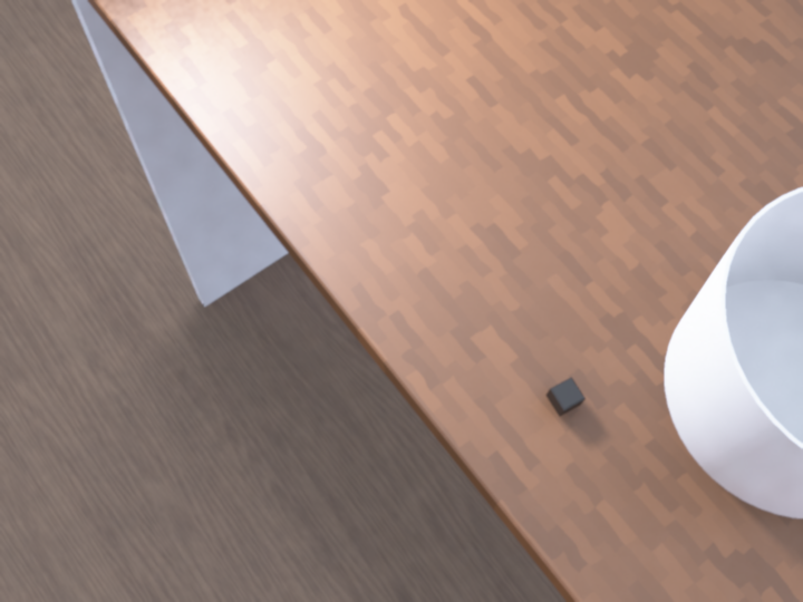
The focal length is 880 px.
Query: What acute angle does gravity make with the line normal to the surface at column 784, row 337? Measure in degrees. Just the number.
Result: 0
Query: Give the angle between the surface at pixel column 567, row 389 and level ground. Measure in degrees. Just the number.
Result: 1
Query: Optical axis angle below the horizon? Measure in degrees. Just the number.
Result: 67
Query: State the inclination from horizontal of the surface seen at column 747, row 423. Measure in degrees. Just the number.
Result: 87
